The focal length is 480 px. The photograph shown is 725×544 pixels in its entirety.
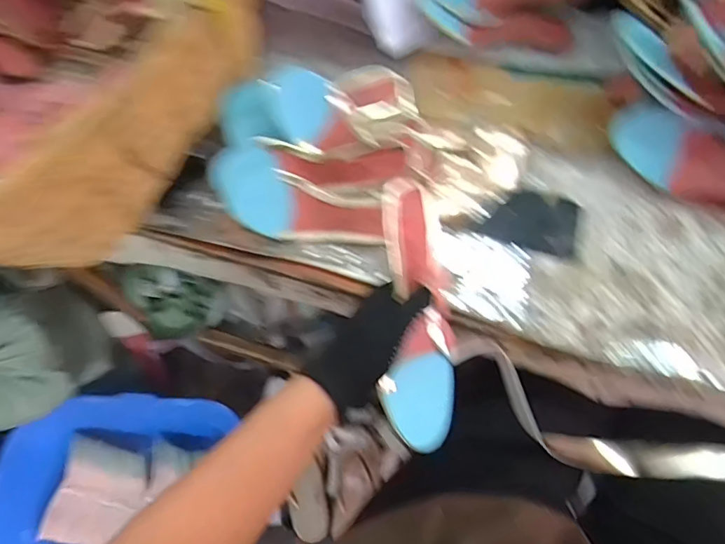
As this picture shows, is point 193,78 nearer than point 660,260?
Yes

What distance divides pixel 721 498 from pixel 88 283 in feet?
3.461

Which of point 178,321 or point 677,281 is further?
point 178,321

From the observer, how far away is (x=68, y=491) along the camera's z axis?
1084mm

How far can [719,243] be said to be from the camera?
1.646ft

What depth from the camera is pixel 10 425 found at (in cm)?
101.1

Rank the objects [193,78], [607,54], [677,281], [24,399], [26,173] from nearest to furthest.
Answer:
[26,173], [193,78], [677,281], [607,54], [24,399]

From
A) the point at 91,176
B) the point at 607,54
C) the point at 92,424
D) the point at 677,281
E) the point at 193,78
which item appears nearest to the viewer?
the point at 91,176

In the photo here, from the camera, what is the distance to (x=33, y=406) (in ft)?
3.294

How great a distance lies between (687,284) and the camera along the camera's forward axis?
0.485m

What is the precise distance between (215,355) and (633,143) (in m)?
0.967

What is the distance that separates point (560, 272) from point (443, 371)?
18.9 cm

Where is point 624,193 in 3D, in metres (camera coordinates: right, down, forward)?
(0.288, -0.086, 0.531)

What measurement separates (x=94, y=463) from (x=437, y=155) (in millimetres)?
1072

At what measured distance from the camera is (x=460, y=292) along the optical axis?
1.661 ft

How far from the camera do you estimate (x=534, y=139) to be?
57.4 cm

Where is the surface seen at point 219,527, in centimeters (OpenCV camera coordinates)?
(-10.1, 18.1, 34.1)

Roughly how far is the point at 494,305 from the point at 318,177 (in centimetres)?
23.2

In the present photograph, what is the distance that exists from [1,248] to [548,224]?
51.4 centimetres

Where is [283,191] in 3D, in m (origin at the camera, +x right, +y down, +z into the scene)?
(-0.087, -0.088, 0.528)

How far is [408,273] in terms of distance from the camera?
1.215 feet

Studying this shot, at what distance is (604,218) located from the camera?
0.526m

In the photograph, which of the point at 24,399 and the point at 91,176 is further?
the point at 24,399
